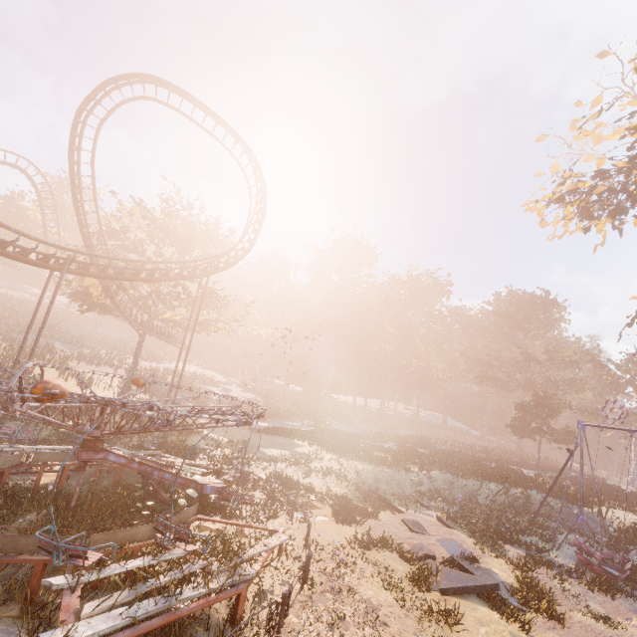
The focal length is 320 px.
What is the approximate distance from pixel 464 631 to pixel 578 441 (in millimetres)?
12881

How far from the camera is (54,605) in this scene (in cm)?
620

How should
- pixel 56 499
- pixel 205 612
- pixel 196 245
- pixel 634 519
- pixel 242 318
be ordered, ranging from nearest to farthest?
1. pixel 205 612
2. pixel 56 499
3. pixel 634 519
4. pixel 196 245
5. pixel 242 318

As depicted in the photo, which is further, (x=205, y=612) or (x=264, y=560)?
(x=264, y=560)

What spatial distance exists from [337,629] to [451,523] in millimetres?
12070

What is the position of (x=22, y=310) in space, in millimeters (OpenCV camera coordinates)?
(-44189, -1263, 47531)

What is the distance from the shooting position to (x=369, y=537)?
11.9 meters

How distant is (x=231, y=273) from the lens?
6694cm

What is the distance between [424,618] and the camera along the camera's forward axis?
26.8 feet

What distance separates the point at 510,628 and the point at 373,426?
49.8 metres

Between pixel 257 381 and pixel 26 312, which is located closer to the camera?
pixel 26 312

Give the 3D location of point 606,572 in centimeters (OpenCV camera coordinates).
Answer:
(1239, 1093, 1370)

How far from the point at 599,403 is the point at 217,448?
66.7m

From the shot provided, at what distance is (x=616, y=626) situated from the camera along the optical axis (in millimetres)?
9836

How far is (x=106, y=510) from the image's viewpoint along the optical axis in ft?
32.5

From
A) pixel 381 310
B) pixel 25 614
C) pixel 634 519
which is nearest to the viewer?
pixel 25 614

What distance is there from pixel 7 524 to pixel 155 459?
5.56m

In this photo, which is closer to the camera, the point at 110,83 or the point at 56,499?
the point at 56,499

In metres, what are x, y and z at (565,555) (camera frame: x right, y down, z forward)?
(11.48, 11.02, 14.78)

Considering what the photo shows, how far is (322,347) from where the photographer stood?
7069 cm

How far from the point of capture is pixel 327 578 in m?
8.75

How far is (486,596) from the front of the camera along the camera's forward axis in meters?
9.95

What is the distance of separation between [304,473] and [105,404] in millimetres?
14524
